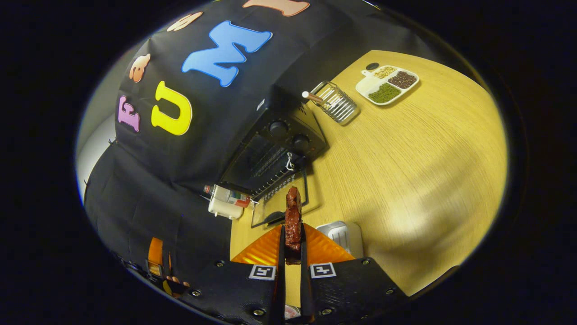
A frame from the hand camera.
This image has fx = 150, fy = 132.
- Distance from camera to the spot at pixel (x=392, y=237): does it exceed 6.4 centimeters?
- Yes.
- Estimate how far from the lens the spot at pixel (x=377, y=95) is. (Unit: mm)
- Roughly 254 millimeters.
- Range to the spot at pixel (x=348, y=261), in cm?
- Roughly 6.2 centimeters.
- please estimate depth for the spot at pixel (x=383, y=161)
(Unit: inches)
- Roughly 8.4 inches.
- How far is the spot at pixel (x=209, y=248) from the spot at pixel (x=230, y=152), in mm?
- Roughly 1114 millimeters.
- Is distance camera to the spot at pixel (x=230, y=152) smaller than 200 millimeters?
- No.
